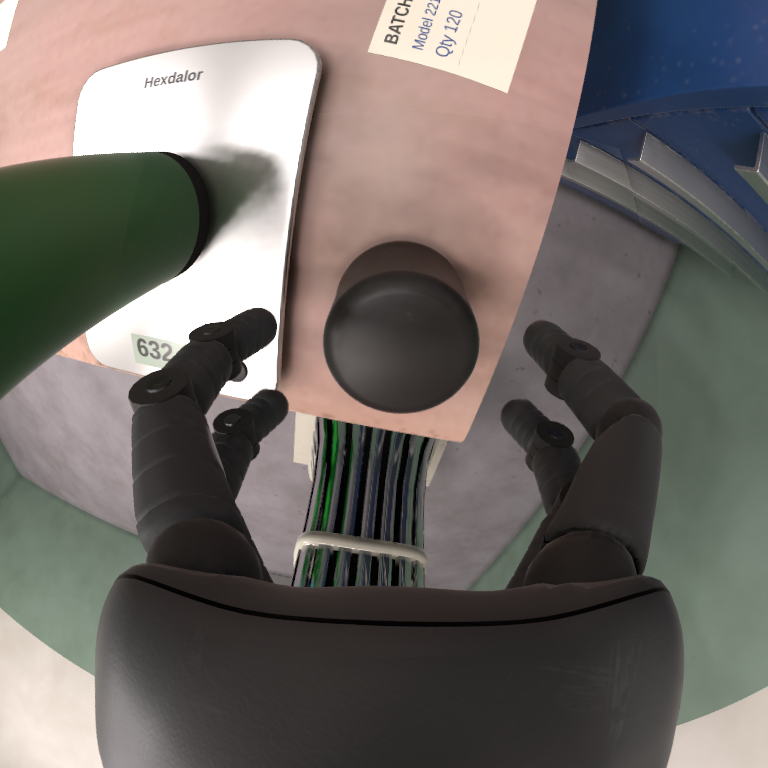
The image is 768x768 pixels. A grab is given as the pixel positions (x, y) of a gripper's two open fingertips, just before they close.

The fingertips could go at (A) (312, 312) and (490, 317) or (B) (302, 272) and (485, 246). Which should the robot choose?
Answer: A

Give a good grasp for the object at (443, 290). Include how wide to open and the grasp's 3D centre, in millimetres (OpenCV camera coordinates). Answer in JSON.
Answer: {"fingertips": [[312, 322], [490, 323]], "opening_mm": 89, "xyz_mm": [8, -30, 168]}

